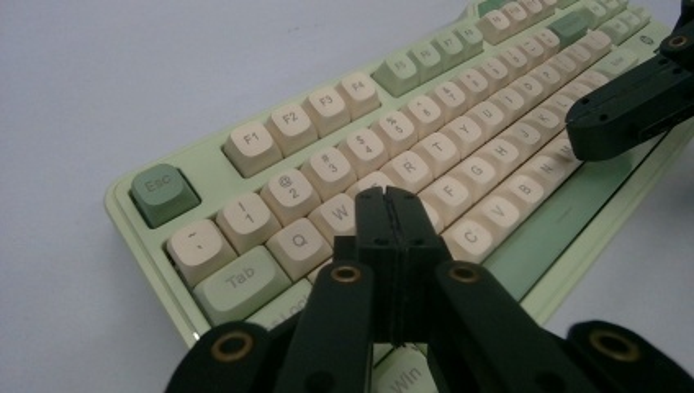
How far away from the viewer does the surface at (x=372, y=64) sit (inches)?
7 inches.
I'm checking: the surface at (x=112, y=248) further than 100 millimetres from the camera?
yes
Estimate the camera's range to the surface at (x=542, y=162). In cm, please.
16 centimetres or so.
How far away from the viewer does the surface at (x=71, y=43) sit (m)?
Somewhere near 0.22 metres.
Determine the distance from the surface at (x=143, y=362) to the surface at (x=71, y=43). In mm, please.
approx 211 millimetres
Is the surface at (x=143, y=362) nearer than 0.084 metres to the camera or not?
no
